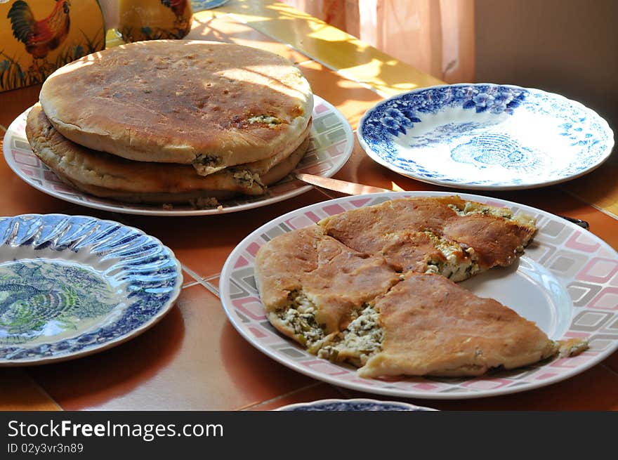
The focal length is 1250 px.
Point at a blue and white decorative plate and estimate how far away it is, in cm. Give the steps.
Position in the image: (485, 136)
Opposite edges: (357, 132), (612, 140)
Span in the image = √((612 - 357)² + (140 - 132)²) = 255 px
Actual span ≈ 23.3 cm
Distance from the camera = focal length × actual span / span in the image = 1250 × 23.3 / 255 = 114.2 cm
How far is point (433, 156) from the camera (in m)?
1.126
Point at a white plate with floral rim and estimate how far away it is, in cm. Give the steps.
Position in the image: (353, 406)
Opposite edges: (277, 407), (436, 409)
Span in the image = √((436 - 277)² + (409 - 407)²) = 159 px
Actual span ≈ 9.6 cm
Distance from the camera = focal length × actual span / span in the image = 1250 × 9.6 / 159 = 75.5 cm
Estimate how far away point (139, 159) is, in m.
0.987
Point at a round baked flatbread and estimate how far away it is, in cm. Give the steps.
Position in the image: (146, 173)
Opposite edges: (32, 150), (287, 173)
Span in the image = √((287 - 32)² + (173 - 150)²) = 256 px
Actual span ≈ 20.6 cm
Distance from the camera = focal length × actual span / span in the image = 1250 × 20.6 / 256 = 100.6 cm
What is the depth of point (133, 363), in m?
0.856
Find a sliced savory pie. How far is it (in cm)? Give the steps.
Position in the image: (402, 289)
Opposite edges: (255, 272), (584, 343)
Span in the image = √((584 - 255)² + (343 - 272)²) = 337 px
Actual span ≈ 23.1 cm
Distance from the camera = focal length × actual span / span in the image = 1250 × 23.1 / 337 = 85.7 cm
